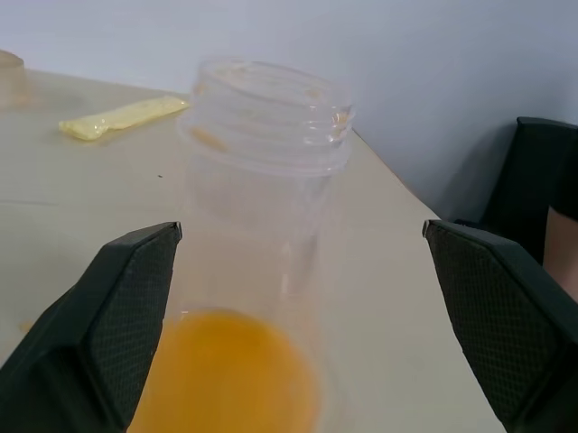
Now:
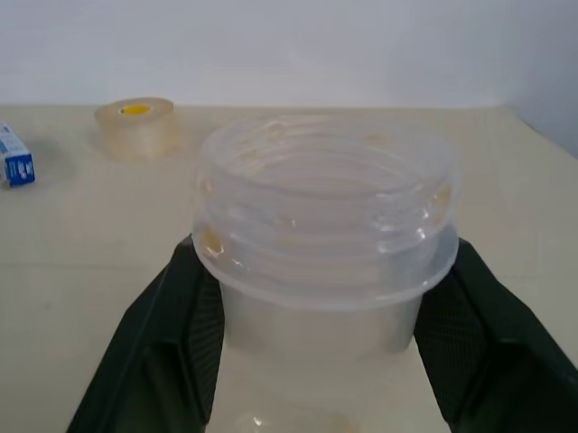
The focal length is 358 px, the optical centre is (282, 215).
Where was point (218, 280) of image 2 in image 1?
on the gripper
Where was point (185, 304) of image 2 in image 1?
on the gripper
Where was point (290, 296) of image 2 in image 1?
moved
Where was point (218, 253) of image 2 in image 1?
moved
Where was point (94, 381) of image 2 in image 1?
on the gripper
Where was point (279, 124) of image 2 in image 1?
moved
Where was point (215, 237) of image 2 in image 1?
moved
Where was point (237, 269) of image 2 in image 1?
moved
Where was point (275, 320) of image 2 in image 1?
moved
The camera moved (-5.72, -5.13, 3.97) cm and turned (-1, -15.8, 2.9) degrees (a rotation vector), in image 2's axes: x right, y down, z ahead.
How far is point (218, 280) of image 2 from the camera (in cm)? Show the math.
Match in image 1: it moves with the camera, so can't triangulate
Depth ≈ 7.2 cm
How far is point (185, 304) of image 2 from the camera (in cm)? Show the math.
Match in image 1: it moves with the camera, so can't triangulate
Depth ≈ 6.2 cm
